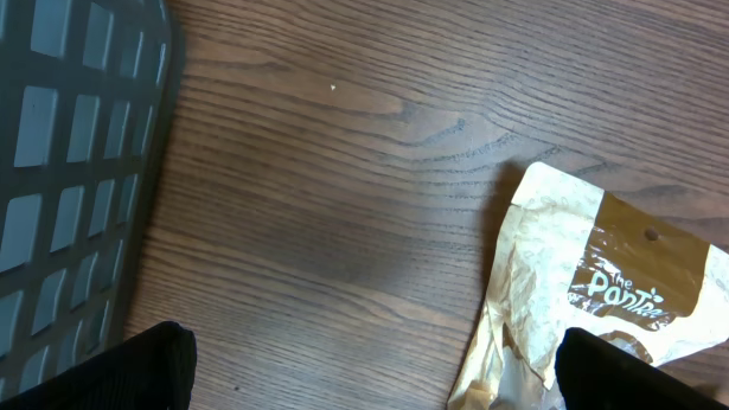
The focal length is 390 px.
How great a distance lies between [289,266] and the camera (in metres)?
0.255

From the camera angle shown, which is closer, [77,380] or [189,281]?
[77,380]

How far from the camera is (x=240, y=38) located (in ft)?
0.780

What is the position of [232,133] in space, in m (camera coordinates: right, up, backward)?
(-0.083, 0.045, -0.245)

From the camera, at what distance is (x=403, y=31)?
0.766ft

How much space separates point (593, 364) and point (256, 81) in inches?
8.94

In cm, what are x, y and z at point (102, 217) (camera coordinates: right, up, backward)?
(-13.4, -0.6, -19.8)

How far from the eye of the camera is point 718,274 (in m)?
0.208

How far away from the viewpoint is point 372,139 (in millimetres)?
242

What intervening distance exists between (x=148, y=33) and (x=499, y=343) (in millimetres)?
264

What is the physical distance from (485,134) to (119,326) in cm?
27.2

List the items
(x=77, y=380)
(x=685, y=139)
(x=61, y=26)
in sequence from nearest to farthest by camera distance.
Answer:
(x=77, y=380), (x=61, y=26), (x=685, y=139)

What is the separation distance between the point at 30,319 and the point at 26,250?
1.35 inches

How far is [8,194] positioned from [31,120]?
2.6cm

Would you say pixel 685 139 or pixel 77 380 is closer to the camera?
pixel 77 380

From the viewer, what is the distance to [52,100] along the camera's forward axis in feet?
0.449

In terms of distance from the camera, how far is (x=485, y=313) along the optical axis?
248 mm

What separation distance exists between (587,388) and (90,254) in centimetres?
21.9

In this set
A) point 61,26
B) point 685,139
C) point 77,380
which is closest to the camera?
point 77,380

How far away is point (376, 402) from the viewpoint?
0.267 metres

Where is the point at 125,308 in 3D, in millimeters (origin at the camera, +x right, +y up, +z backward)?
(-162, -70, -261)

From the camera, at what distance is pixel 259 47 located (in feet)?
0.781

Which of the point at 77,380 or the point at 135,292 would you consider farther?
the point at 135,292
